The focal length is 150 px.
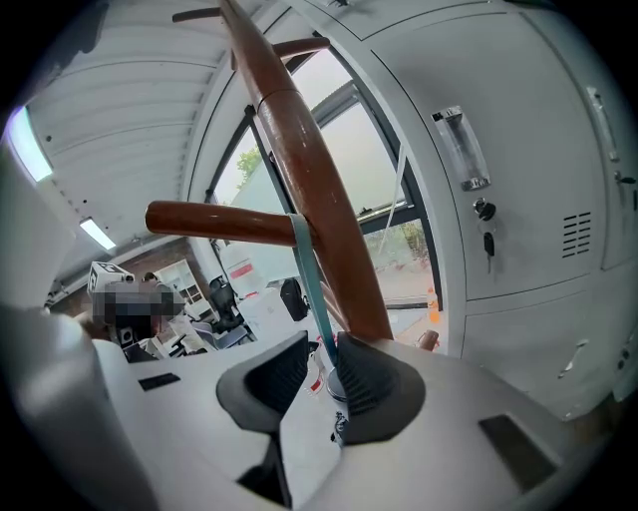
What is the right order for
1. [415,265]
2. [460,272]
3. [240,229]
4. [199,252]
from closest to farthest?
[240,229]
[460,272]
[415,265]
[199,252]

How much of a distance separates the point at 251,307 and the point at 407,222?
127.9cm

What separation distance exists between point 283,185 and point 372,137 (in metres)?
0.810

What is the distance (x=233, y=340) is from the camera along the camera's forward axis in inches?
61.36

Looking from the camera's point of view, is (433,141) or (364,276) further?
(433,141)

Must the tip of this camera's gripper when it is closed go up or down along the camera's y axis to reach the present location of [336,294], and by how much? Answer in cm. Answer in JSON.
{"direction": "up", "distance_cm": 2.8}

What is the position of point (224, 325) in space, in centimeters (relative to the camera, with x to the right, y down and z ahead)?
(-149.0, 104.6, 199.3)

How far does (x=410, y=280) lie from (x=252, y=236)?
4.137 ft

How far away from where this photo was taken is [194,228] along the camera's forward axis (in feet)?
0.197

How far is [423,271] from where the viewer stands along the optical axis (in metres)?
0.987

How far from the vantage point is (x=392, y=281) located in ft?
3.848

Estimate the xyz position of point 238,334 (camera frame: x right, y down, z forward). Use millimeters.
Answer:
(-1051, 979, 1670)

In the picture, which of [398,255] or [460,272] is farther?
[398,255]

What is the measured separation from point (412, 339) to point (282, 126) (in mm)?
1064

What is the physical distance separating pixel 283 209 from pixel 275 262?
729 mm

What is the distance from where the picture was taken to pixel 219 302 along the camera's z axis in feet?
6.337

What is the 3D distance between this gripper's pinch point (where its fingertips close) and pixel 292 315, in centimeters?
153.2

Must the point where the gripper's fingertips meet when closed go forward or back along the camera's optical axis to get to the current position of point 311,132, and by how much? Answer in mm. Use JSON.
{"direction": "back", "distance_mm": 31}

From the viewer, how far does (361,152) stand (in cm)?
93.3

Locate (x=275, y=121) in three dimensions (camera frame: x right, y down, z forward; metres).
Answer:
(-0.029, -0.088, 0.075)

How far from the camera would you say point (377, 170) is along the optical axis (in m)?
0.960

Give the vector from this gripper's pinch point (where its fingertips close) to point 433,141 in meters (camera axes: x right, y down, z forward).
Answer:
(0.150, -0.203, 0.029)

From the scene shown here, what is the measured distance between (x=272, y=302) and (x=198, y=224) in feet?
4.305

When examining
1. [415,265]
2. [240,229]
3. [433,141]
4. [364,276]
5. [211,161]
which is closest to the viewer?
[240,229]

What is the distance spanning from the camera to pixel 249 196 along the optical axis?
5.187ft

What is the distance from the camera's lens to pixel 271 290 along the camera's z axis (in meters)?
1.276

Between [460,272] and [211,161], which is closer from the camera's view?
[460,272]
